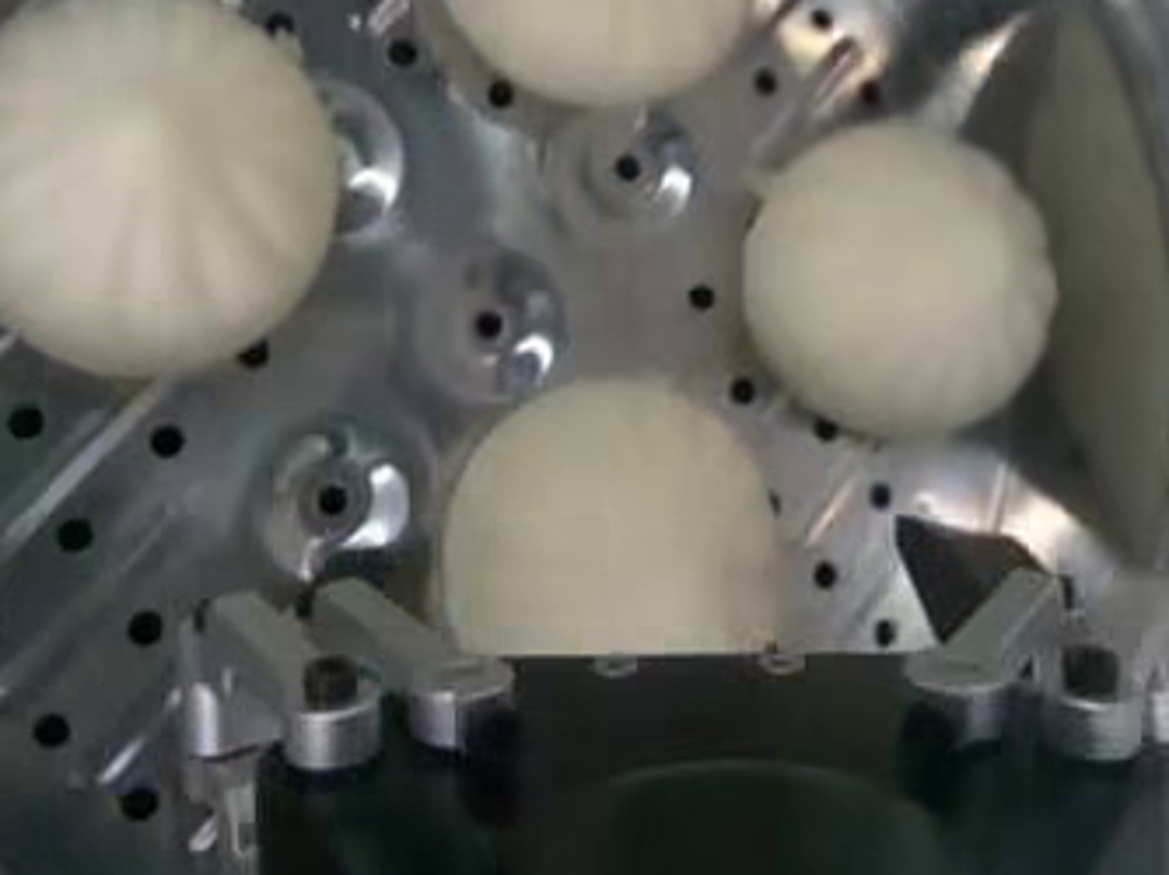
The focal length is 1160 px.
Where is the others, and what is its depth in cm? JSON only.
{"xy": [134, 180], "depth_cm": 20.1}
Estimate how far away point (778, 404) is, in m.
0.277
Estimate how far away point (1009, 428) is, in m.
0.286
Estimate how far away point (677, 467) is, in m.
0.232
